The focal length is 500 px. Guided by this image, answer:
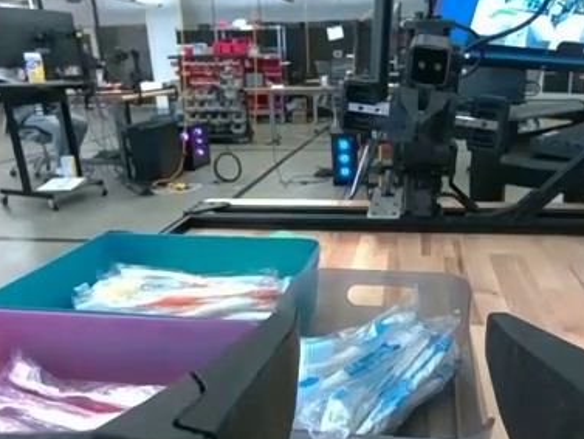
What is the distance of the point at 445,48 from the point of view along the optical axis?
19.23 inches

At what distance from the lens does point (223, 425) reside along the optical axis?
2.43 inches

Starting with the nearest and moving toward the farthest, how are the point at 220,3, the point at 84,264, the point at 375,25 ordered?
the point at 84,264
the point at 375,25
the point at 220,3

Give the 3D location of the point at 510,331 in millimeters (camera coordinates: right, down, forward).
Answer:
(41, 21, 89)

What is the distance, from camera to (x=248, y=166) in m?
3.575

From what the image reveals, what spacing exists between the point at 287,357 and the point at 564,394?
47mm

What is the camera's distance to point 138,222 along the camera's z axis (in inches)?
111.57

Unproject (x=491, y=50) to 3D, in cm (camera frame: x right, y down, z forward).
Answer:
(23.3, -19.7, 57.0)

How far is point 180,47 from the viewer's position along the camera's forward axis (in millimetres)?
4099

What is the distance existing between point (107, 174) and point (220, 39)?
1.409 metres

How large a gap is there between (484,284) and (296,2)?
4.131 m

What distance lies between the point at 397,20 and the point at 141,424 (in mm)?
550

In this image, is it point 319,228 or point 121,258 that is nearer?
point 121,258

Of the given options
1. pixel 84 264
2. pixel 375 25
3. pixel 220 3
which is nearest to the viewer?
pixel 84 264

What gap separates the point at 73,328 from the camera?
0.342 meters

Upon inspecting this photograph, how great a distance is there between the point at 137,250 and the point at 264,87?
3.796 m

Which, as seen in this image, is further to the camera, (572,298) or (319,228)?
(319,228)

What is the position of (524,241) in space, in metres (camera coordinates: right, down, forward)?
(0.232, 0.021, 0.477)

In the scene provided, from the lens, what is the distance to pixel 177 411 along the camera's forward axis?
2.53 inches

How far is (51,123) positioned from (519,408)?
3728mm

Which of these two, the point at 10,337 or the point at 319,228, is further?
the point at 319,228

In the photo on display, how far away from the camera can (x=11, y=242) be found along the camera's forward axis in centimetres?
271.1

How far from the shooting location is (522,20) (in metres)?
0.562
